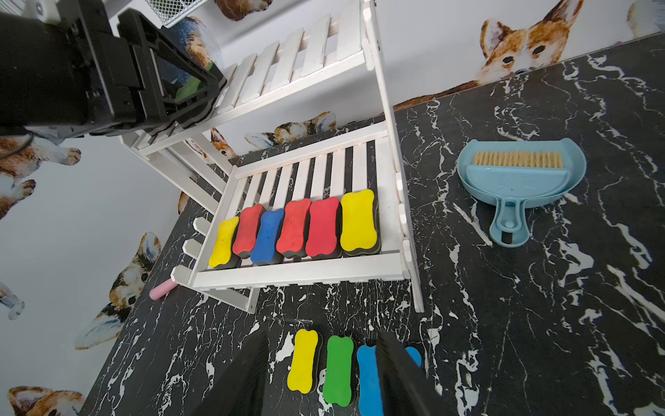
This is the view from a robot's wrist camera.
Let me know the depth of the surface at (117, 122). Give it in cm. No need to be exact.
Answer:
17 cm, roughly.
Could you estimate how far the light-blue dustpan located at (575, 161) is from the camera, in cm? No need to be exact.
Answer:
Depth: 32 cm.
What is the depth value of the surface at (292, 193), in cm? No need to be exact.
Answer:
Estimated at 37 cm.
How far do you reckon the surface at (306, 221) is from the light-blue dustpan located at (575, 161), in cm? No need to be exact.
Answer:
It's about 38 cm.
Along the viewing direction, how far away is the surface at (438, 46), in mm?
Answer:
468 mm or so.
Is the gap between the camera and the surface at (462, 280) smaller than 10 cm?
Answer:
No
